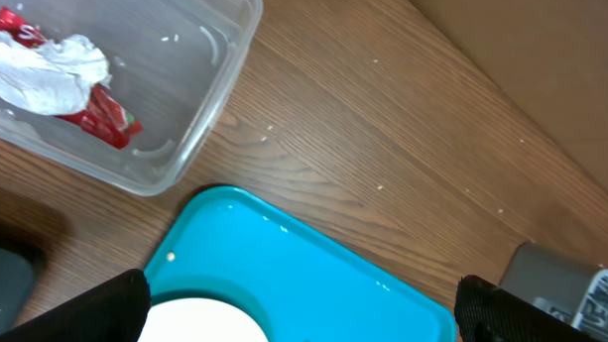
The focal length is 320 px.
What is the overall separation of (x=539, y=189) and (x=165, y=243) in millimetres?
550

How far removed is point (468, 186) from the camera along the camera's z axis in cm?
46.3

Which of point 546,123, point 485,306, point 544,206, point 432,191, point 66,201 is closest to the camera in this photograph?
point 485,306

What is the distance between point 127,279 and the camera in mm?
85

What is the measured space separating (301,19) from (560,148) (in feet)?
1.524

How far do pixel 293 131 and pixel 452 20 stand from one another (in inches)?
9.80

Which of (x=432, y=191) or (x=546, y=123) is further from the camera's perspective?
(x=546, y=123)

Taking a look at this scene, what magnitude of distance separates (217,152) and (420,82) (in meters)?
0.277

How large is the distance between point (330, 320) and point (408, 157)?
23.3cm

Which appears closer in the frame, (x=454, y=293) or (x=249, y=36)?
(x=249, y=36)

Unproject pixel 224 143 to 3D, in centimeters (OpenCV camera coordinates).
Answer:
(-8.7, -3.0, 35.3)

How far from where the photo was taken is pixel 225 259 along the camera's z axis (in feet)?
1.168

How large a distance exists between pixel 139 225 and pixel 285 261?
0.535 ft

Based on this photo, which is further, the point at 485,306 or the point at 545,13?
the point at 545,13

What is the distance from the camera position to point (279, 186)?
0.375 m

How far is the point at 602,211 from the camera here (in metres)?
0.561

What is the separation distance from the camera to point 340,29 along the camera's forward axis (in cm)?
38.8

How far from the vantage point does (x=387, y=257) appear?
1.399 ft

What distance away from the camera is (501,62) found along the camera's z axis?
16.62 inches

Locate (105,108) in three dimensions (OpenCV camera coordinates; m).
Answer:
(-0.178, -0.056, 0.287)

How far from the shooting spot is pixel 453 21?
406mm

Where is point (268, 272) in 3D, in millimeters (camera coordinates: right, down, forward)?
(-42, 117, 373)

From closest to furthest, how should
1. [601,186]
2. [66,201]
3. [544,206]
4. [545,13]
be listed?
[66,201] < [545,13] < [544,206] < [601,186]
